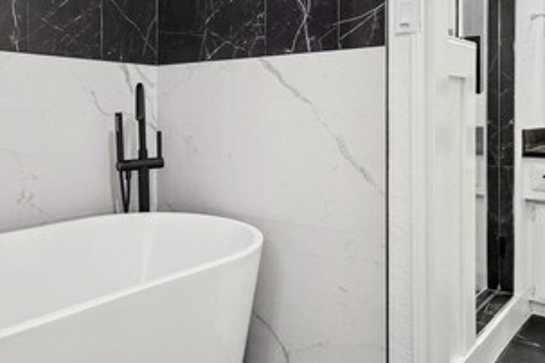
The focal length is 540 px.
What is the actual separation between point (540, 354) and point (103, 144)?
2.00 metres

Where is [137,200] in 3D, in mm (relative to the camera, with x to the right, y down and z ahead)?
(-588, 74, 2331)

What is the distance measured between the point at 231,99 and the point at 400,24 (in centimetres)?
74

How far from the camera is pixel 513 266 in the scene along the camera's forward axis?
2661 mm

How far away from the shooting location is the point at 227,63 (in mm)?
2095

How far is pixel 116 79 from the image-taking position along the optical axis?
2.19 metres

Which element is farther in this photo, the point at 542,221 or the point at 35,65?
the point at 542,221

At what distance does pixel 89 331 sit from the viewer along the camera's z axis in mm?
1182

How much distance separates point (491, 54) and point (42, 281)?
2.19 metres

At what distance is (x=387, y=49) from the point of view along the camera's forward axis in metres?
1.69

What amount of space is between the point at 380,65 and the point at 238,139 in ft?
2.11

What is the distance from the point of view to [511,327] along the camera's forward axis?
256cm

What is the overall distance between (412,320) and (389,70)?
765 mm

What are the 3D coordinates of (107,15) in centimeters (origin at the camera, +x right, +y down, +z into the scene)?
(-68, -68, 211)

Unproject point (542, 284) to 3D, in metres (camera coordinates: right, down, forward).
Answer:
(1.29, 0.48, 2.75)

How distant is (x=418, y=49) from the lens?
5.28 ft

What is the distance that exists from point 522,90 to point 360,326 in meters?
1.57

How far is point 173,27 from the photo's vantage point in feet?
7.45

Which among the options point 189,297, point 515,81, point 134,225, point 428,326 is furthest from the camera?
point 515,81

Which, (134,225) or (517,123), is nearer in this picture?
(134,225)

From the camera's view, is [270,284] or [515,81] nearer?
[270,284]

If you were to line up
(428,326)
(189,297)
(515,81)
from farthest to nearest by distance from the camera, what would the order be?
1. (515,81)
2. (428,326)
3. (189,297)

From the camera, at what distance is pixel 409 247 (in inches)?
67.2
